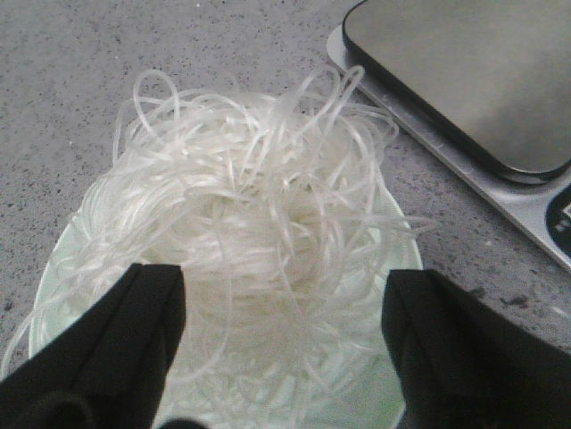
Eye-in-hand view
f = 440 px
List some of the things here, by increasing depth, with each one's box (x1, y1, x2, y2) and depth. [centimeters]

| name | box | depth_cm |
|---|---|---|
| white noodle bundle | [34, 68, 419, 429] | 16.3 |
| light green plate | [29, 191, 422, 429] | 17.5 |
| silver kitchen scale | [327, 0, 571, 271] | 21.2 |

